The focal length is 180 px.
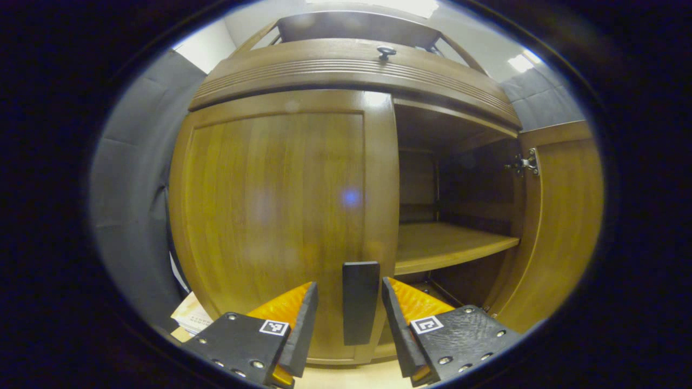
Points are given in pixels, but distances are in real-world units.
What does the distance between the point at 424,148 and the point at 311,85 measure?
0.466 meters

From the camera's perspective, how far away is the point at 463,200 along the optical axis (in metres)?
0.417

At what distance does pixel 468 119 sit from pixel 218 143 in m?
0.337

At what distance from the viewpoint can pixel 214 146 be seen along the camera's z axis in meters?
0.155

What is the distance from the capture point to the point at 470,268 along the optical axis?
340 millimetres

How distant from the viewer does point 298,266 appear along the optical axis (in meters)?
0.166

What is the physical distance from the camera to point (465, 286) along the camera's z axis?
0.339 m

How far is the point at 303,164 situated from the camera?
0.163 meters

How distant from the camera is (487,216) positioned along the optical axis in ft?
1.004

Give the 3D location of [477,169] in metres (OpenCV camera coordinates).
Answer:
(0.343, -0.077, 0.351)

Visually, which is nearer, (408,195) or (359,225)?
(359,225)

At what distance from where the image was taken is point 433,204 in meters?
0.562

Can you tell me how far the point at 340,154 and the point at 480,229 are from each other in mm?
407

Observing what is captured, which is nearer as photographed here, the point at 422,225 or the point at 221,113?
the point at 221,113

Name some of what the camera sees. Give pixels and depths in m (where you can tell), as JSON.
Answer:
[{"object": "round knob", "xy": [386, 52]}, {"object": "inner shelf", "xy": [448, 246], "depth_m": 0.264}]

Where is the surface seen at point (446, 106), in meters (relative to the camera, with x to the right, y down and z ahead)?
(0.139, -0.141, 0.178)

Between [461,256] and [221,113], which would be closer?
[221,113]

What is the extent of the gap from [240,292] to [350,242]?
173 mm
